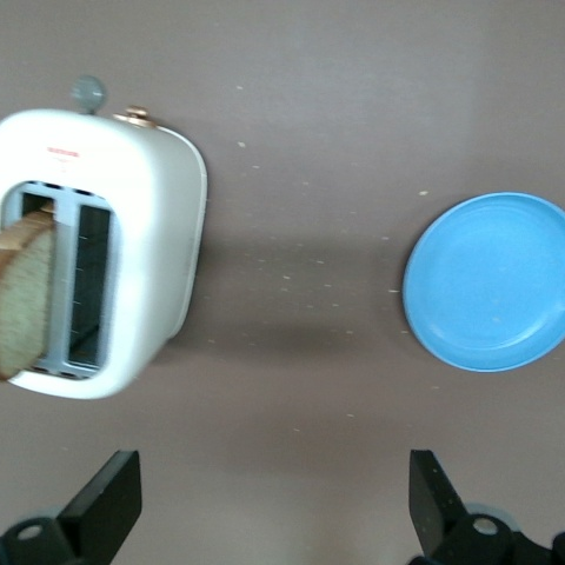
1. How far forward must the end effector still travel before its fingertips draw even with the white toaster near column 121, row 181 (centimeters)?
Roughly 16.7 centimeters ahead of the tips.
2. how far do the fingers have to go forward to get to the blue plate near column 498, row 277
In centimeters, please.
34.2 centimeters more.
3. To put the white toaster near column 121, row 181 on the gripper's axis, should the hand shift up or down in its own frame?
It's up.
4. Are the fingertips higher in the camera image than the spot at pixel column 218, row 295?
No.
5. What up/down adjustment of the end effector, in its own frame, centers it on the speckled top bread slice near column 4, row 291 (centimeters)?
It's 4.9 centimeters up.
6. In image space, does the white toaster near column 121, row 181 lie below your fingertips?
No.
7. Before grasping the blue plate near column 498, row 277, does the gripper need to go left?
No
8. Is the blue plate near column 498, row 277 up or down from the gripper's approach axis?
Move up.
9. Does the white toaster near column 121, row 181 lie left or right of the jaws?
Left, that's it.
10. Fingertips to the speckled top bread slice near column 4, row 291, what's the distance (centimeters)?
I estimate 22.5 centimeters.
